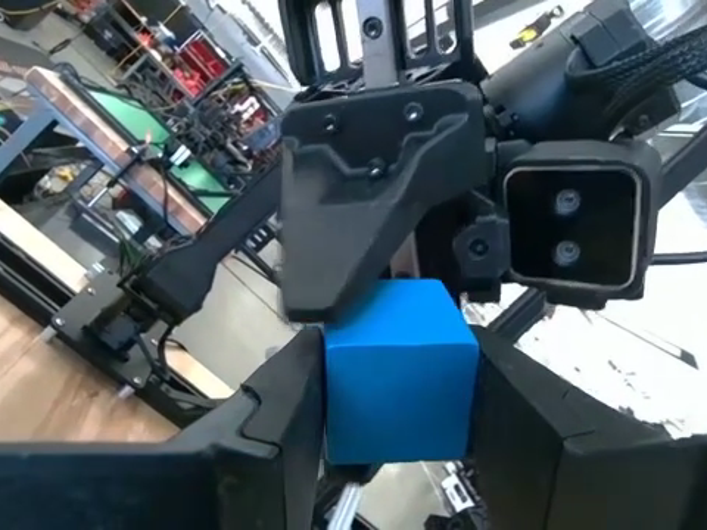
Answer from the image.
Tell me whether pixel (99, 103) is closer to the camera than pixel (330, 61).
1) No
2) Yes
1) No

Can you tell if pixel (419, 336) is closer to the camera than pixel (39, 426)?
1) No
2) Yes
2) Yes

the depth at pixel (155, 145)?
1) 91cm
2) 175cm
2) 175cm

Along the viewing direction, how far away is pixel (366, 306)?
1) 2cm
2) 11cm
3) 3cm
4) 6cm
2) 11cm

